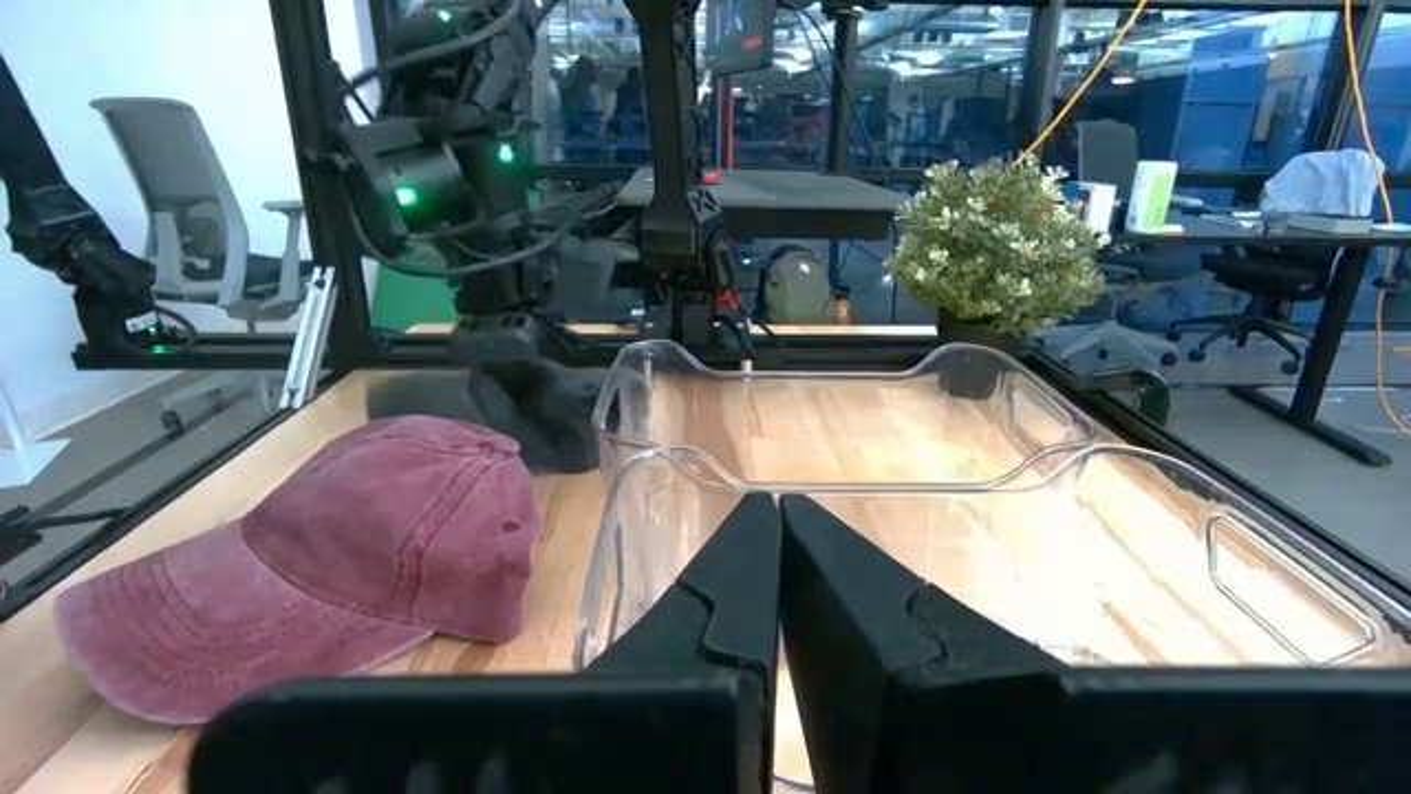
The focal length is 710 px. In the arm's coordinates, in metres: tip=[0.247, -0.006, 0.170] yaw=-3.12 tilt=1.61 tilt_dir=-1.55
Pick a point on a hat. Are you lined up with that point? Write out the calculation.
Hat: at (375, 559)
Going straight down, the gripper lands: below the image
Offset right in the image ≈ -0.182 m
Offset up in the image ≈ 0.212 m
Image right, in the arm's axes = (cos(yaw), sin(yaw)) = (cos(-3.12), sin(-3.12)) = (-1.000, -0.022)
Image up, in the arm's axes = (-sin(yaw), cos(yaw)) = (0.022, -1.000)
Move = offset right · image right + offset up · image up = -0.182 · (-1.000, -0.022) + 0.212 · (0.022, -1.000) = (0.187, -0.208) m
Target = tip + move = (0.247, -0.006) + (0.187, -0.208) = (0.434, -0.214) m
Length of the move = √(0.187² + (-0.208)²) = 0.280 m
Lined up (within 0.02 m)? 0.280 ≥ 0.02, so no
